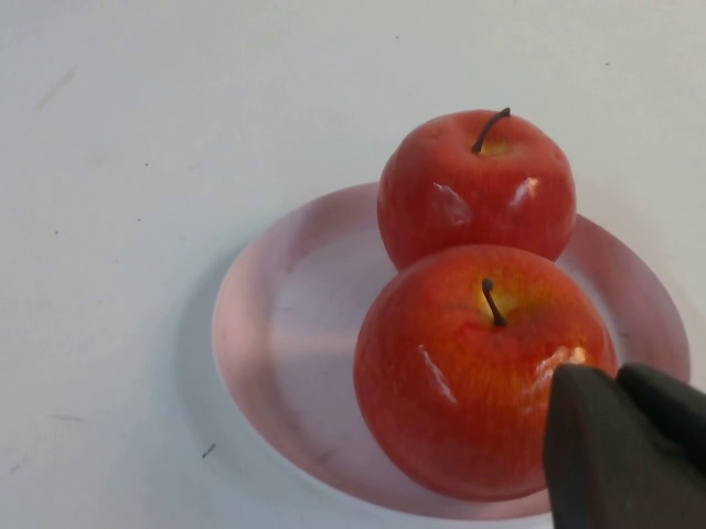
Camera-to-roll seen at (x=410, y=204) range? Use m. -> This photo doesn't show any roll.
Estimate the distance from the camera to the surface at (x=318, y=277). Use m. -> Roughly 0.304 m
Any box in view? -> No
